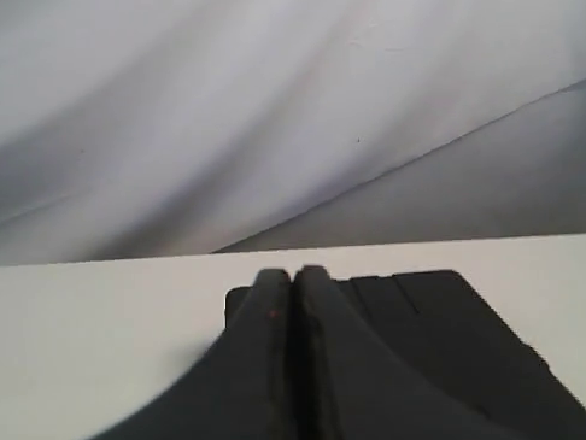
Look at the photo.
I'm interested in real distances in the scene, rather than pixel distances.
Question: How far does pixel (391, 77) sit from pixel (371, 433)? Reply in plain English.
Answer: It comes to 0.912 m.

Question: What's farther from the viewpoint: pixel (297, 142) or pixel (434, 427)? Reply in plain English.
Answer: It's pixel (297, 142).

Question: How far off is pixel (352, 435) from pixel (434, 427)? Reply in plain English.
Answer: Just about 0.009 m.

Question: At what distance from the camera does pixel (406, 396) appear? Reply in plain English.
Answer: It's roughly 0.073 m from the lens.

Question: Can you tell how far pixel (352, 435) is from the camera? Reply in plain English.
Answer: 0.062 m, roughly.

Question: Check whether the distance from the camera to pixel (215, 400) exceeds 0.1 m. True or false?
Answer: False

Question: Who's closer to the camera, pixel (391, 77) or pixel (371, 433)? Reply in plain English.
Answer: It's pixel (371, 433).

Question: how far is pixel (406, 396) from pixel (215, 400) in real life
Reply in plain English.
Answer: Roughly 0.023 m in a straight line.

